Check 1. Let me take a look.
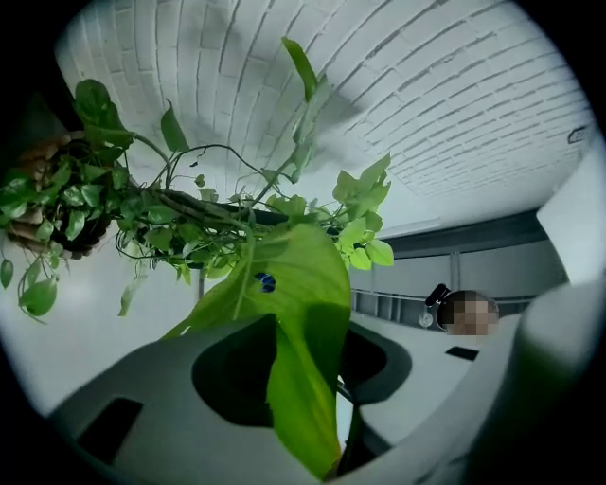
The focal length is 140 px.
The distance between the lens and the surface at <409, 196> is 864 mm.
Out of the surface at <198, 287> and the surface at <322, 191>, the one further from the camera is the surface at <198, 287>.
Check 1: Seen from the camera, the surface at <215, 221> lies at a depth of 381 mm.
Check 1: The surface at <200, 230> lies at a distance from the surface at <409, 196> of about 1219 mm.
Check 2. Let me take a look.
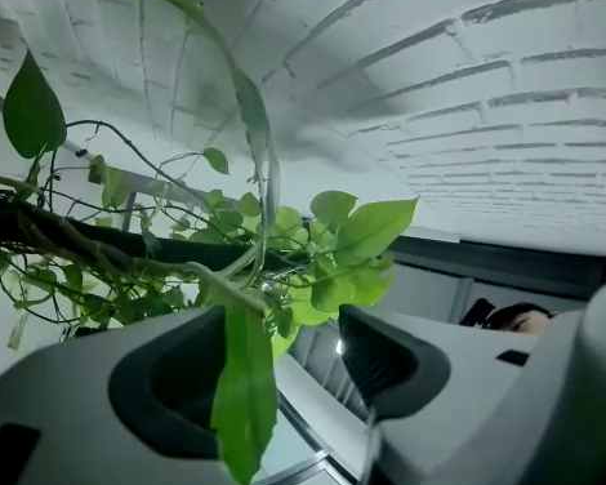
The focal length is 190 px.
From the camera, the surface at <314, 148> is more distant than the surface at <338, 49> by 292 mm.
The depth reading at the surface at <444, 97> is 190 mm.
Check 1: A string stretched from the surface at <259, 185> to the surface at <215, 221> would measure 548 mm.
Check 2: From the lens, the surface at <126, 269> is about 297 mm away.
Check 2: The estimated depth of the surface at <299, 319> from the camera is 457 mm.
